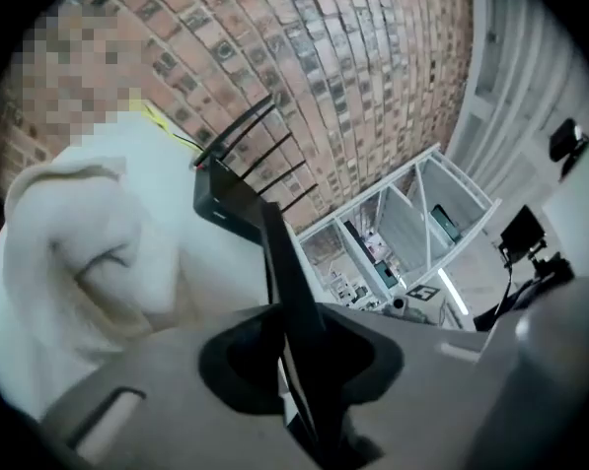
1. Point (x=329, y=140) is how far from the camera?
51.6 centimeters.
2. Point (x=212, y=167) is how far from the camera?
25.5 centimeters.
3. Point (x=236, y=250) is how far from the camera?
26.3 centimeters.
